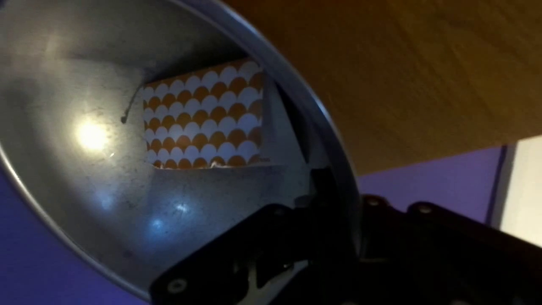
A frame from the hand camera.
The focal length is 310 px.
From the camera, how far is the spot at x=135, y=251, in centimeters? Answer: About 22.2 cm.
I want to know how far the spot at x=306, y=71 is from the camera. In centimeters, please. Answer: About 24.6 cm.
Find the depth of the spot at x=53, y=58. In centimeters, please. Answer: About 17.9 cm.
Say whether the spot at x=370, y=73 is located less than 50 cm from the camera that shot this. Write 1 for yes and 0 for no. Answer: 1
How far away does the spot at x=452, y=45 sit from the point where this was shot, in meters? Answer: About 0.170 m.
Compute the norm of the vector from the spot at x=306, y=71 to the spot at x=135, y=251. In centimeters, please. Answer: About 18.5 cm.
